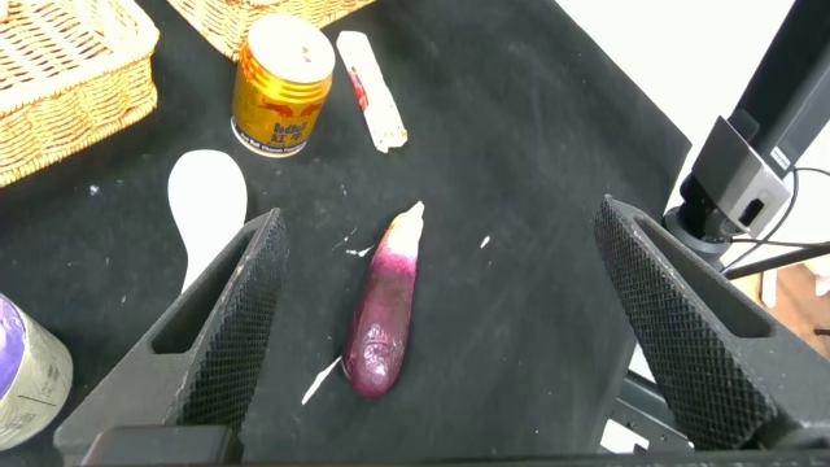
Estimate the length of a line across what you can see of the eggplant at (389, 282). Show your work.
Actual span ≈ 14.5 cm
Edges: (367, 396), (403, 213)
Span in pixels = √((403 - 367)² + (396 - 213)²) = 187 px
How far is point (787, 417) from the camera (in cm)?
6.3
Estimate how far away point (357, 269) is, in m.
0.331
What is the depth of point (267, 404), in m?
0.263
